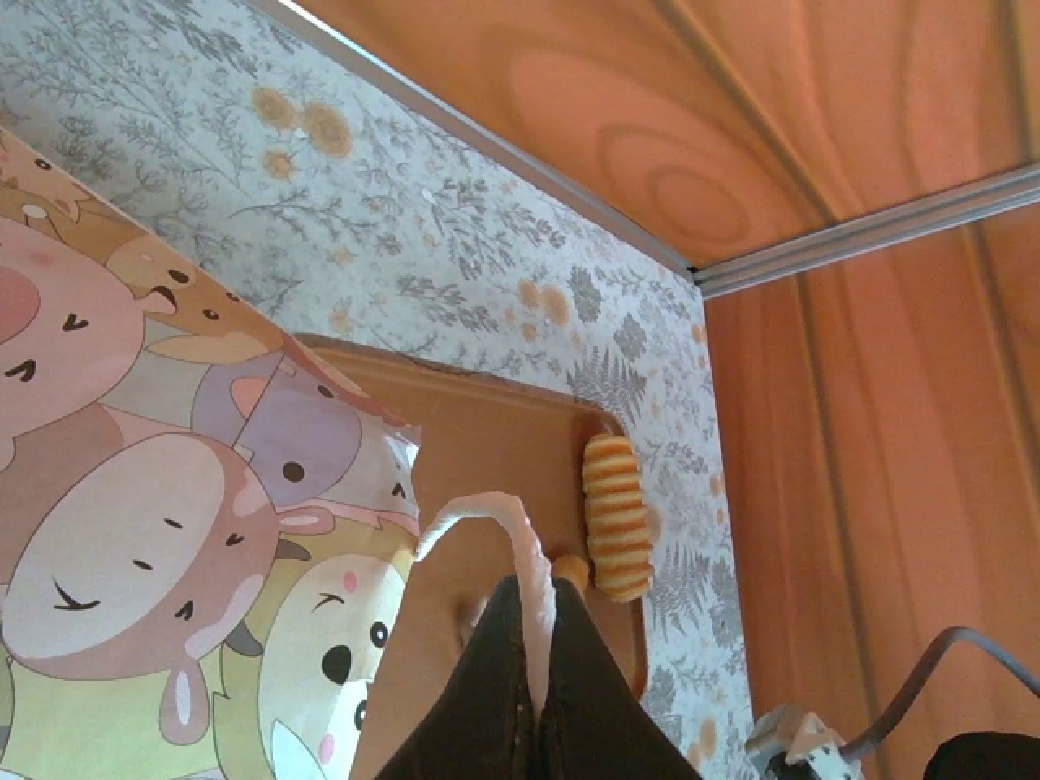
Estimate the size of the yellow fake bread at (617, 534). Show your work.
Physical size ≈ 14.6 cm
Edge pixels: (600, 434), (629, 600)
Apparent size = √((629 − 600)² + (600 − 434)²) = 169 px
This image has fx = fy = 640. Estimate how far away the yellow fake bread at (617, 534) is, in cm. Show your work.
Distance from the camera = focal length × physical size ÷ apparent size = 640 × 14.6 ÷ 169 = 55.3 cm
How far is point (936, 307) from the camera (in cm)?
75.6
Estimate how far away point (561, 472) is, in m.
0.556
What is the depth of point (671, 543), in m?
0.690
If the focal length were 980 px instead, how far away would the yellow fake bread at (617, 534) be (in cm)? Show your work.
Distance from the camera = focal length × physical size ÷ apparent size = 980 × 14.6 ÷ 169 = 84.7 cm
